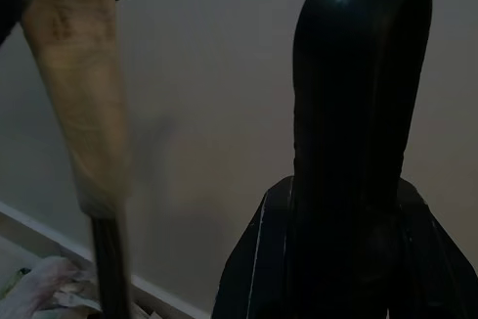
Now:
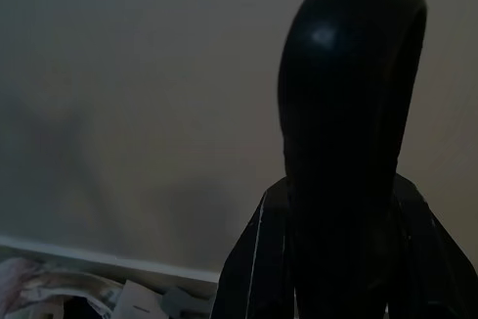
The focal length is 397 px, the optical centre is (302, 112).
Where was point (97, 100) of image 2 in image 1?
[202, 140]
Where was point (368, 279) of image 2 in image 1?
on the gripper
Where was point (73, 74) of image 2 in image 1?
[191, 113]
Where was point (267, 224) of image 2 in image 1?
on the gripper
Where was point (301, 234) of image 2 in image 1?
on the gripper
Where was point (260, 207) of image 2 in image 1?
on the gripper
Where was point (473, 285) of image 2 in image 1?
on the gripper
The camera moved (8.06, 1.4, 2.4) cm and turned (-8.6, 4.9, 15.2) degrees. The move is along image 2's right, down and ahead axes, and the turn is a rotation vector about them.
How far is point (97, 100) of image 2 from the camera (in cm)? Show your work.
Match in image 1: (202, 140)
Lens distortion: small
Corrected for the turn = (202, 140) rotated by (8.6, -4.9, -15.2) degrees = (169, 111)
Disparity in x = 169 − 97 = 72 px
Pixels from centre = 169 − 302 = -133 px
Depth = (focal length × move right − pixels from centre × move ahead) ÷ disparity = (397 × 8.06 − (-133) × 2.4) ÷ 72 = (3199.82 − (-319.2)) ÷ 72 = 3519.02 ÷ 72 = 48.9 cm
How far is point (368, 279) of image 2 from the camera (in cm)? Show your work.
Match in image 1: it moves with the camera, so can't triangulate
Depth ≈ 7.2 cm
